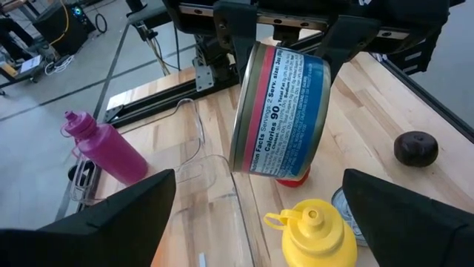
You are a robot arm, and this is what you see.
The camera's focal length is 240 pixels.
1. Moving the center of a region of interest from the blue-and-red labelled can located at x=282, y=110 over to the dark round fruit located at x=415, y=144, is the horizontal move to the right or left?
right
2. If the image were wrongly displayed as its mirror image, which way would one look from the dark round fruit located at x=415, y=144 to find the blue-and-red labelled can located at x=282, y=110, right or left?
right
